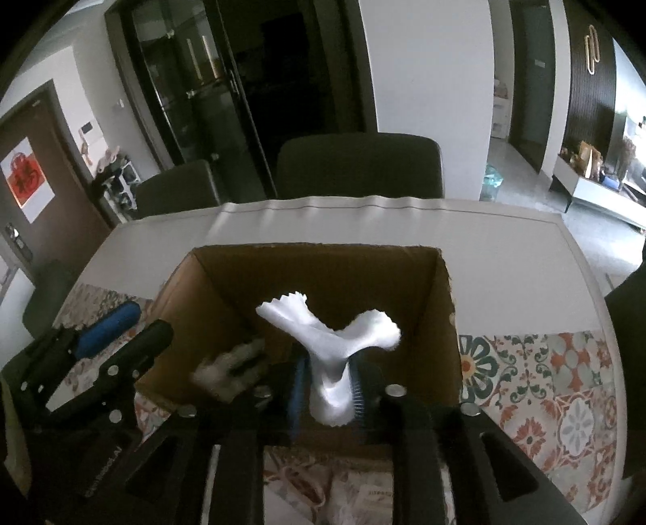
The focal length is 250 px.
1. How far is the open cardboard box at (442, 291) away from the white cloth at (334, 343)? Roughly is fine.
roughly 4 in
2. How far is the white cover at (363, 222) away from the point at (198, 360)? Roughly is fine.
roughly 14 in
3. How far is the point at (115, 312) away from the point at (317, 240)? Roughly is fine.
roughly 14 in
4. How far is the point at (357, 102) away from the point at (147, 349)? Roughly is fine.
roughly 55 in
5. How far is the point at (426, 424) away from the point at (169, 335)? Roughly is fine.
roughly 5 in
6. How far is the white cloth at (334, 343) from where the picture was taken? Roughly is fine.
roughly 4 in
